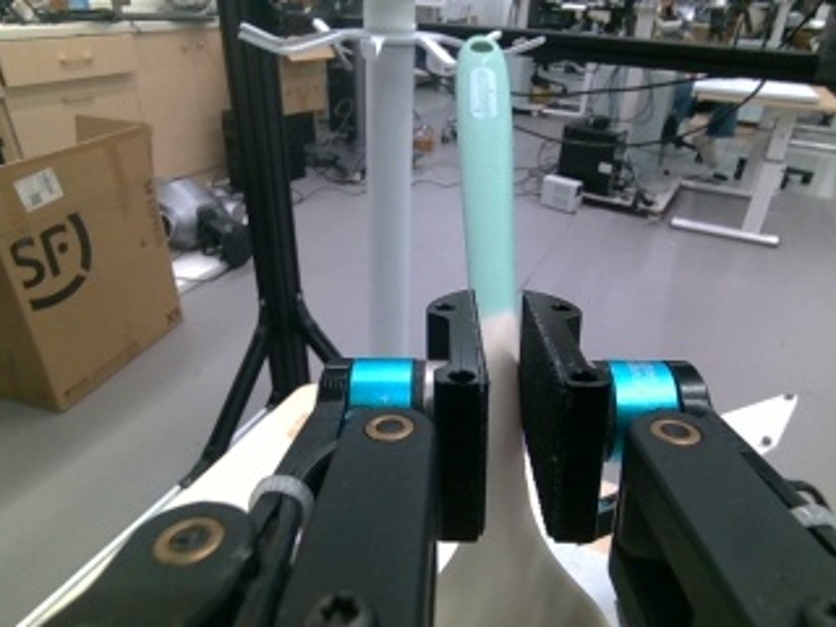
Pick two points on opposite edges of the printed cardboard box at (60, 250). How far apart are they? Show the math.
Physical size ≈ 63.8 cm
Endpoints: (18, 162), (118, 369)
Size in pixels = √((118 - 18)² + (369 - 162)²) = 230 px
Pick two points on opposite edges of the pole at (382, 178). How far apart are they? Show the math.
Physical size ≈ 1.8 cm
Endpoints: (367, 178), (411, 178)
Size in pixels = 411 - 367 = 44 px
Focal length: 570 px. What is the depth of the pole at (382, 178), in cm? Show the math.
Distance = focal length × physical size / size in pixels = 570 × 1.8 / 44 = 23.3 cm
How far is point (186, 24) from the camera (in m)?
2.76
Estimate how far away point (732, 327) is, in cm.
199.8
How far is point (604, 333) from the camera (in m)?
1.95
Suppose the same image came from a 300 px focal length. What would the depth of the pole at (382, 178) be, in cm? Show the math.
Distance = focal length × physical size / size in pixels = 300 × 1.8 / 44 = 12.3 cm
